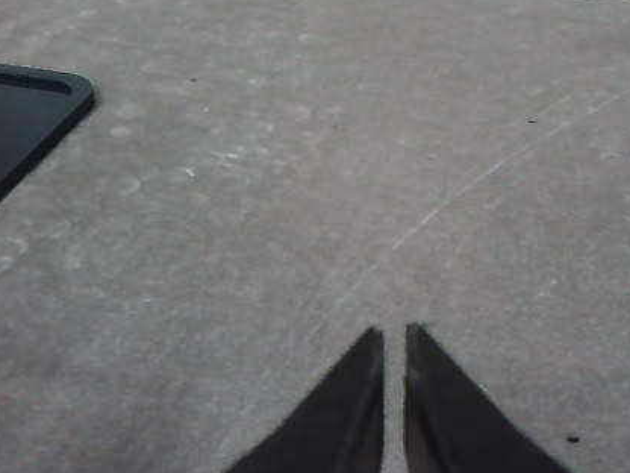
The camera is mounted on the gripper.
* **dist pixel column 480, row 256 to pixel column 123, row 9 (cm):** 37.2
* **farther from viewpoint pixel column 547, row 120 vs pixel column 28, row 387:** pixel column 547, row 120
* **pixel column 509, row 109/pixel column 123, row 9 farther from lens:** pixel column 123, row 9
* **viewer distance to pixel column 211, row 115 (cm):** 42.3
